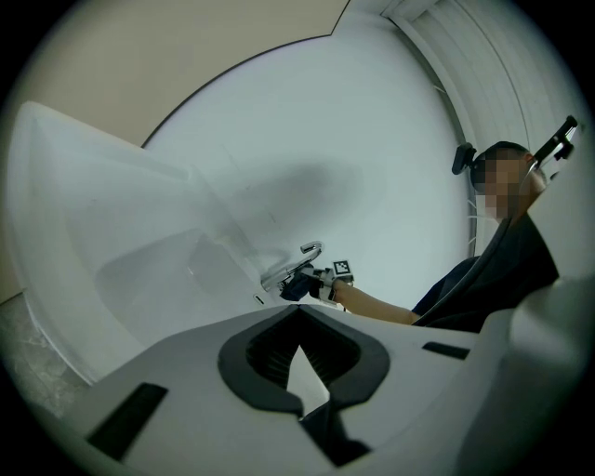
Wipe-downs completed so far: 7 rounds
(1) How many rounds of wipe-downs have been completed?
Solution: 7 rounds
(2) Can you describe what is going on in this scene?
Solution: A person in dark clothing, wearing gear on their head, reaches an arm toward a metal faucet at a white basin. A device with a black-and-white square marker is near their hand. The view is wide and rounded, with a pale wall behind and part of a grey and black device in the foreground.
(3) How far away from the viewer does the faucet at (296, 265) sit?
Solution: Approx. 52.3 cm
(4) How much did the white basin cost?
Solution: The photo can't tell me what the basin cost.
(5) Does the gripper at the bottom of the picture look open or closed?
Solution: It's hard to tell from this view.
(6) So which is further, pixel (403, 218) or pixel (233, 180)?
Solution: Pixel (403, 218)
(7) What's the spatial distance between the faucet at (296, 265) and pixel (333, 291)?
Solution: Approx. 16.6 cm
